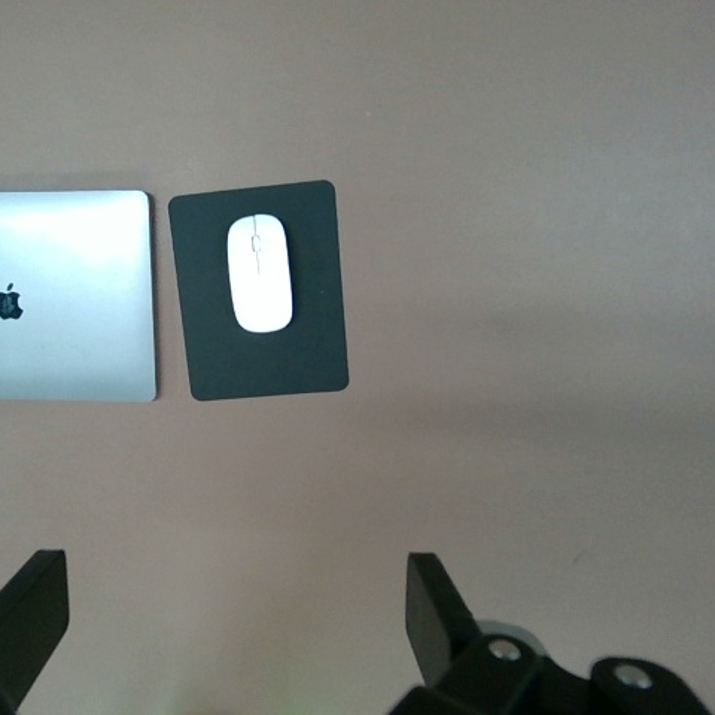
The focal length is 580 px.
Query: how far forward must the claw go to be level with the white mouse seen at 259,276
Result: 40.9 cm.
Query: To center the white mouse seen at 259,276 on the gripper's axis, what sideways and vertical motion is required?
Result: Left: 0.3 cm, up: 11.2 cm.
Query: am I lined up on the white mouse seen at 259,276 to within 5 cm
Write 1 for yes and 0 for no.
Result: 0
